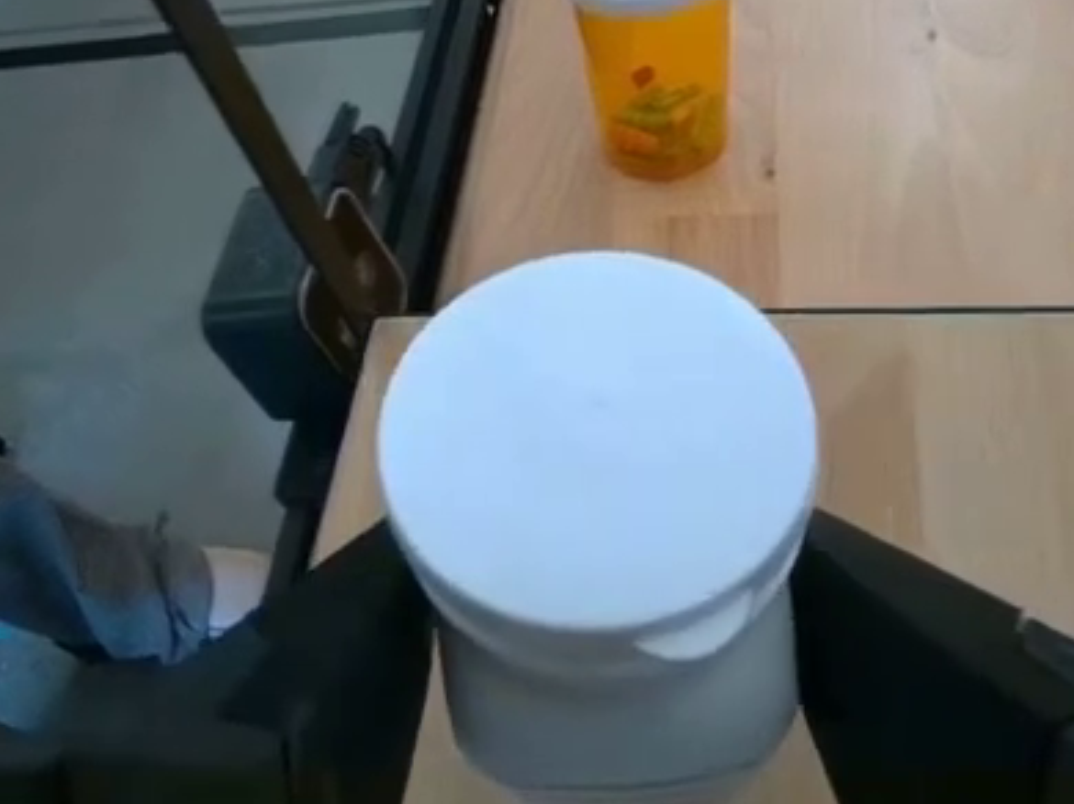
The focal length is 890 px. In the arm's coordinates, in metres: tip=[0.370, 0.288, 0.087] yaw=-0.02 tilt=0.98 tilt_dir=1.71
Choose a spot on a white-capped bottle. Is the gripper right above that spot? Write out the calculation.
White-capped bottle: at (607, 538)
Spot straight below the gripper: (624, 534)
Error right in the picture ≈ 0.002 m
Error up in the picture ≈ -0.016 m
Picture right, in the arm's axes = (cos(yaw), sin(yaw)) = (cos(-0.02), sin(-0.02)) = (1.000, -0.020)
Picture up, in the arm's axes = (-sin(yaw), cos(yaw)) = (0.020, 1.000)
Move = error right × picture right + error up × picture up = 0.002 × (1.000, -0.020) + (-0.016) × (0.020, 1.000) = (0.002, -0.016) m
New position = tip + move = (0.370, 0.288) + (0.002, -0.016) = (0.372, 0.272) m
Length of the move = √(0.002² + (-0.016)²) = 0.016 m
Lined up (within 0.02 m)? 0.016 < 0.02, so yes
